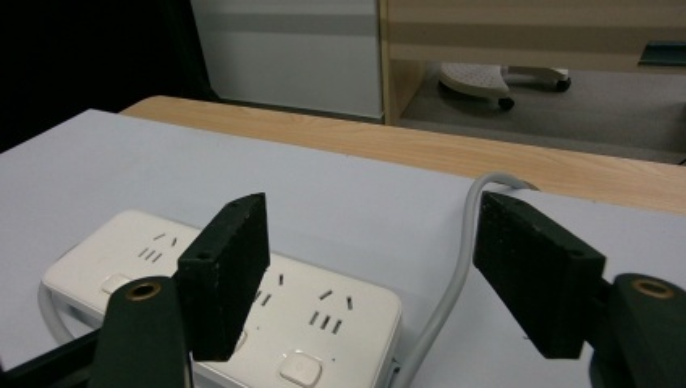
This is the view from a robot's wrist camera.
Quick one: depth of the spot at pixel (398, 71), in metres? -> The estimated depth of the spot at pixel (398, 71) from the camera is 1.464 metres.
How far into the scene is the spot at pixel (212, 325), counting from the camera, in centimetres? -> Relative to the camera, the spot at pixel (212, 325) sits at a depth of 7.2 centimetres.
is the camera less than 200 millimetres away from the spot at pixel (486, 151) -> No
